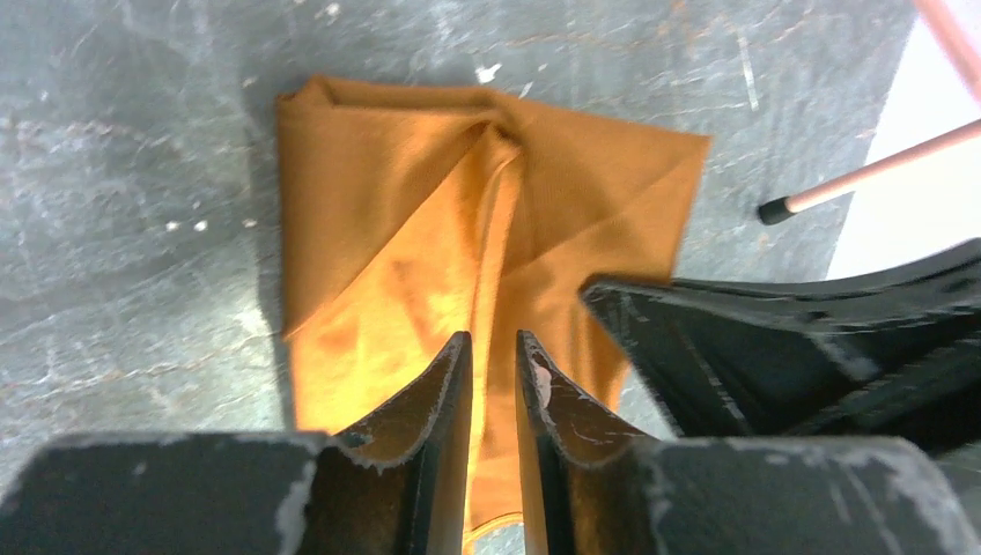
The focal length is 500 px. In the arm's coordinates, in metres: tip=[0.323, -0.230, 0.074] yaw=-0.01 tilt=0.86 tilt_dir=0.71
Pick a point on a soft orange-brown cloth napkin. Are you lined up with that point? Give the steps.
Soft orange-brown cloth napkin: pixel (471, 195)
Spot straight below the gripper: (388, 285)
Error right in the image ≈ 0.035 m
Error up in the image ≈ 0.031 m
Image right, in the arm's axes = (cos(yaw), sin(yaw)) = (cos(-0.01), sin(-0.01)) = (1.000, -0.010)
Image up, in the arm's axes = (-sin(yaw), cos(yaw)) = (0.010, 1.000)
Move = error right × image right + error up × image up = 0.035 × (1.000, -0.010) + 0.031 × (0.010, 1.000) = (0.035, 0.031) m
New position = tip + move = (0.323, -0.230) + (0.035, 0.031) = (0.358, -0.199) m
Distance to move = √(0.035² + 0.031²) = 0.047 m
Lined up (within 0.02 m)? 0.047 ≥ 0.02, so no
